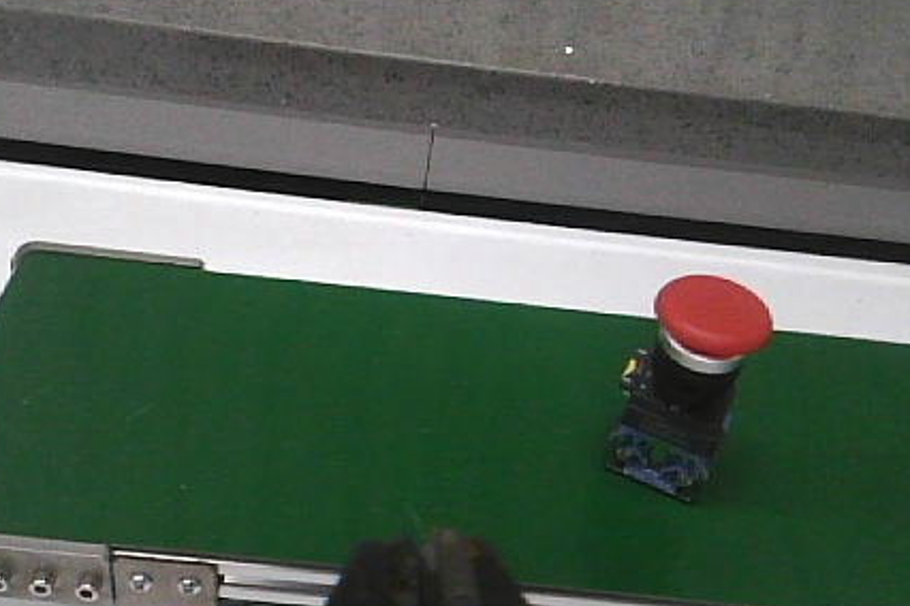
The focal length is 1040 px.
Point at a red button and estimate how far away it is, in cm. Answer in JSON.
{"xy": [712, 319], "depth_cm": 33.7}
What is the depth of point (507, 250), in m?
0.594
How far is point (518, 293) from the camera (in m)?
0.567
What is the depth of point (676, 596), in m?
0.345
